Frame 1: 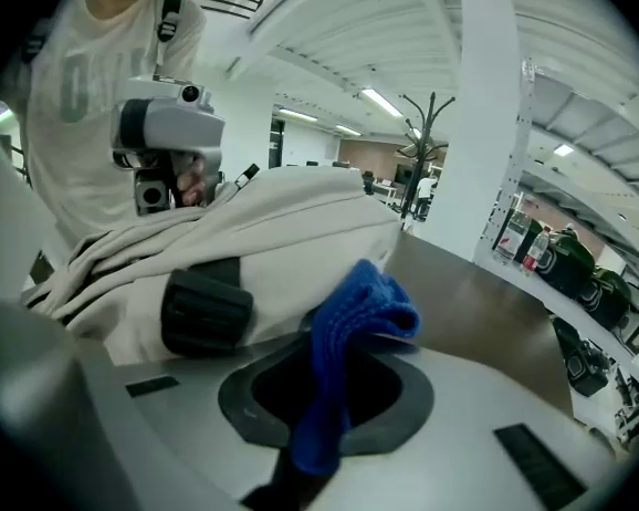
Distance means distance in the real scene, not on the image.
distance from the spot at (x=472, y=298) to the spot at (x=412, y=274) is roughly 14.4 cm
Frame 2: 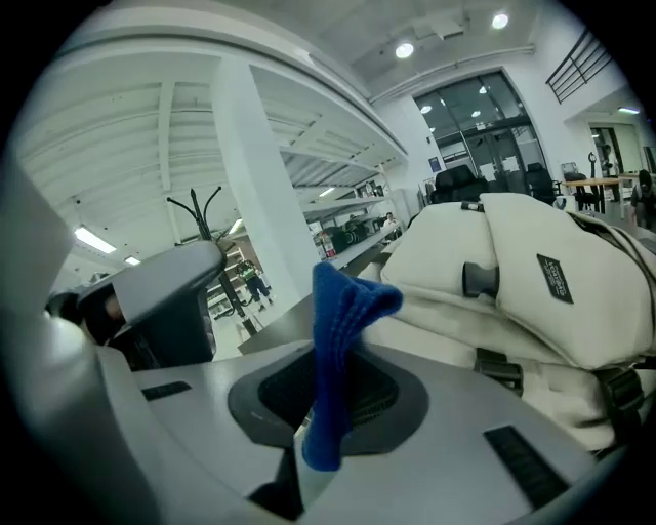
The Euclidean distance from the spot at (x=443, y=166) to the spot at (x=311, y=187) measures 459.9 cm.
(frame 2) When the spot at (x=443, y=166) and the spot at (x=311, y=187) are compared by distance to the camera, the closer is the spot at (x=311, y=187).
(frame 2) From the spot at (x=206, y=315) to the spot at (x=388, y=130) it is 410.6 cm.
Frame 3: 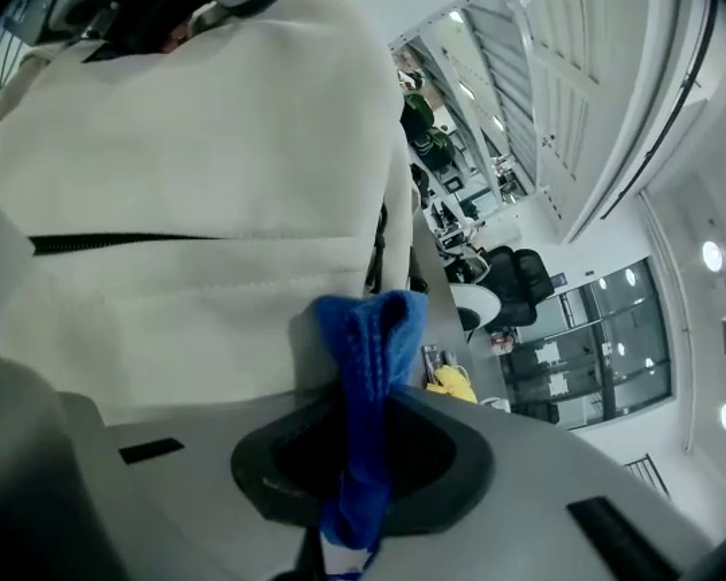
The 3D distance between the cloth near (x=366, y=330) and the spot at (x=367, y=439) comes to 5.3 cm.
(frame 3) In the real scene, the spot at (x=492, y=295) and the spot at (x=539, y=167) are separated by 149.9 cm, point to point.
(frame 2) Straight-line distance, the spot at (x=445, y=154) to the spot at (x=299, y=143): 469.1 cm.
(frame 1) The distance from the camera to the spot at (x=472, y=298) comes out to 26.9 cm.
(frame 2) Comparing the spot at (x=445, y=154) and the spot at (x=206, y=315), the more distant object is the spot at (x=445, y=154).
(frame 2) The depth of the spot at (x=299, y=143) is 211.3 cm.
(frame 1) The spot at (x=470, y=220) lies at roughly 44.9 cm from the camera.
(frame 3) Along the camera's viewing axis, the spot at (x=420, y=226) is 54.8 cm out.
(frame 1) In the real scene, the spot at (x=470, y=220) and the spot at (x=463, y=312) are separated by 40.7 cm, point to point.
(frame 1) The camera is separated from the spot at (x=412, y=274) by 32.9 cm.
